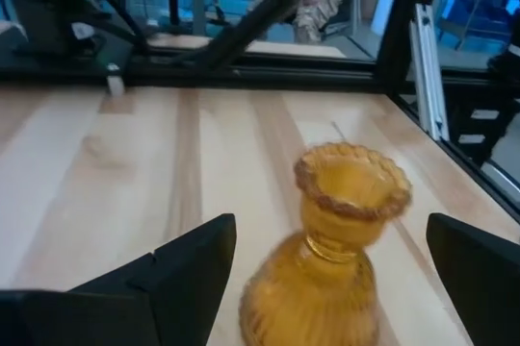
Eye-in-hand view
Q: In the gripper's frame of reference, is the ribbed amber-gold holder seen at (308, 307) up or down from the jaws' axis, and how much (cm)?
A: 4.0 down
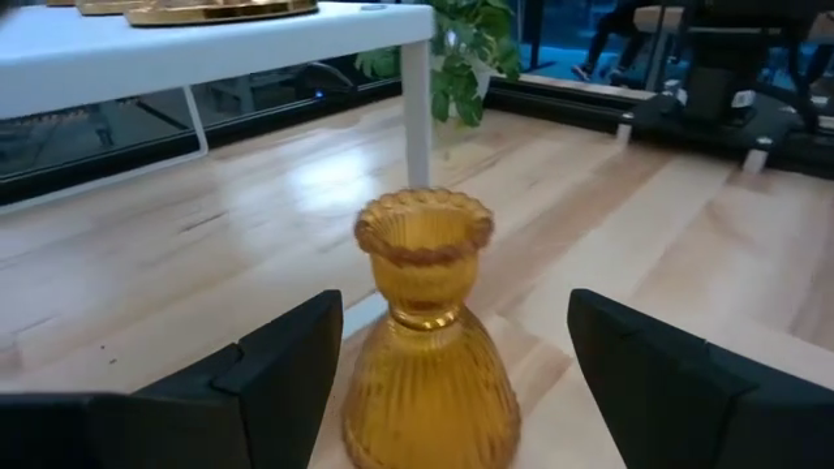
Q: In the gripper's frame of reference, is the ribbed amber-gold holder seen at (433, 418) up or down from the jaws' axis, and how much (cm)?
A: 4.7 down
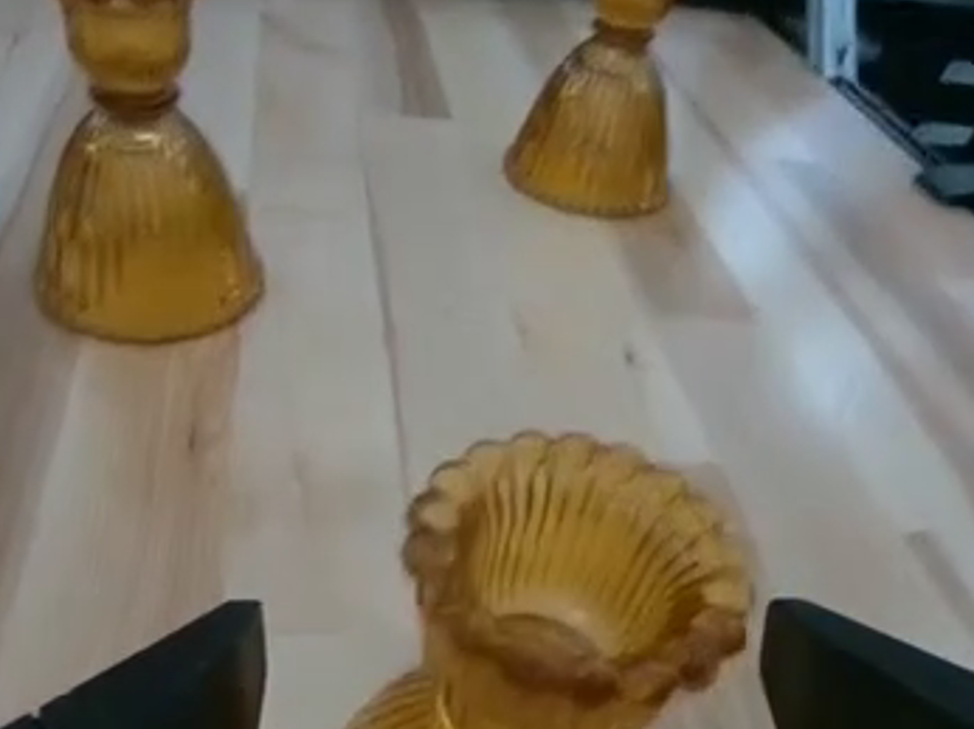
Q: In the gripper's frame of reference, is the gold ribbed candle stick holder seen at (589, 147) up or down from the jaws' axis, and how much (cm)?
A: 6.0 up
